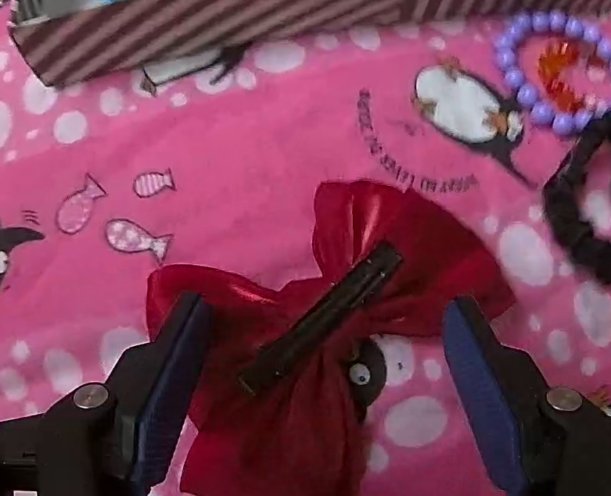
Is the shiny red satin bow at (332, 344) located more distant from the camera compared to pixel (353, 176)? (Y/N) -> N
